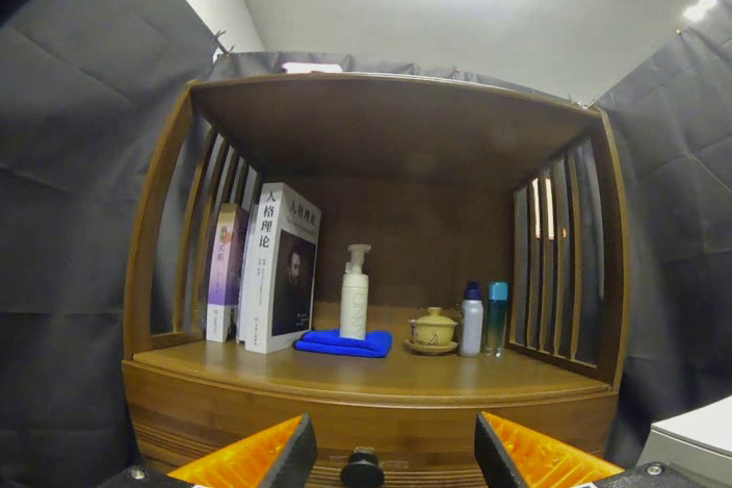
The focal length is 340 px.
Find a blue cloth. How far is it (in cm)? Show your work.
Pixel: (327, 342)
Edges: (297, 340), (391, 344)
Size in the image = √((391 - 297)² + (344 - 340)²) = 94 px
Real size ≈ 14.2 cm
Distance = focal length · real size / size in the image = 340 · 14.2 / 94 = 51.4 cm
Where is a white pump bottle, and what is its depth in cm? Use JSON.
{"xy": [355, 280], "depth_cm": 55.1}
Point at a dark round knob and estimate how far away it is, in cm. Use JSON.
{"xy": [364, 476], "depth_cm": 24.6}
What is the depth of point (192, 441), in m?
0.27
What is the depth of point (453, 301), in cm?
66.7
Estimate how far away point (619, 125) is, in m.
1.07
